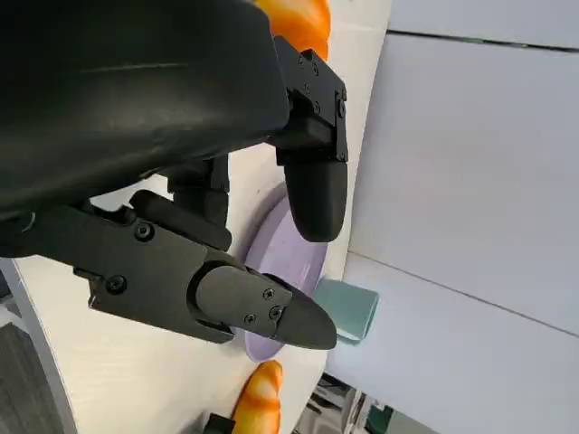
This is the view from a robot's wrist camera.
[request] For this image, determine the depth of the empty purple plate @ [292, 258]. In centimeters, please.
[reply] 43.6 cm
[request] For this image, determine the depth of the teal mug @ [350, 312]. In centimeters, please.
[reply] 56.1 cm
[request] For this image, determine the depth of the spot at [453, 75]. In centimeters, please.
[reply] 50.9 cm
[request] For this image, determine the depth of the spot at [271, 249]. In centimeters, please.
[reply] 37.3 cm
